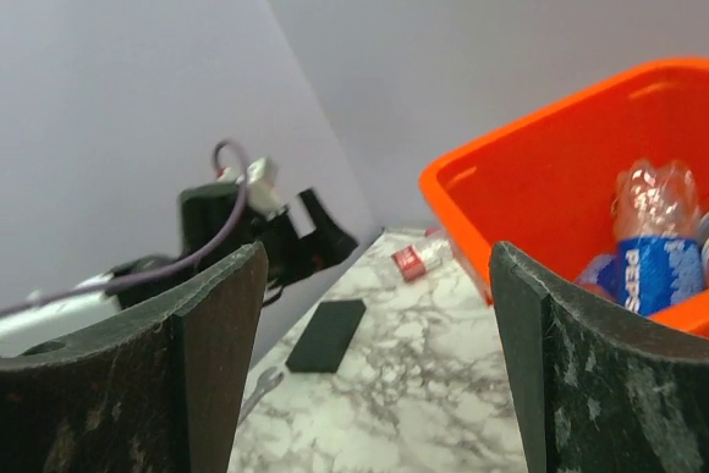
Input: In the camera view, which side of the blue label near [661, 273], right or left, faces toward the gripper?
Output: left
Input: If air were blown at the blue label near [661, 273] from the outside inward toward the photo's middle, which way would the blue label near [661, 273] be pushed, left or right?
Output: left
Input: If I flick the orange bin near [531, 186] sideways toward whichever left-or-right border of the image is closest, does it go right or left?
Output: right
